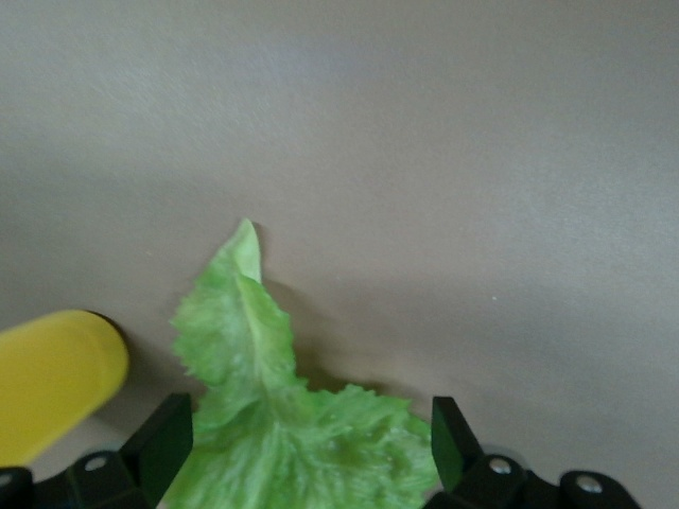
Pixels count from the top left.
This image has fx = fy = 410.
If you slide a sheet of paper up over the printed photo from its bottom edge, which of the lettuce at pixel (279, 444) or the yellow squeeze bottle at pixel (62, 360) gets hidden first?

the lettuce

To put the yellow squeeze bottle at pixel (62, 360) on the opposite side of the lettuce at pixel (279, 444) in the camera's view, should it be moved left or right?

right

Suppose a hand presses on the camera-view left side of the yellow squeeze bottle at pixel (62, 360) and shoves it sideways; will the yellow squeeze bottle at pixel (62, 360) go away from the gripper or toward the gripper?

toward the gripper

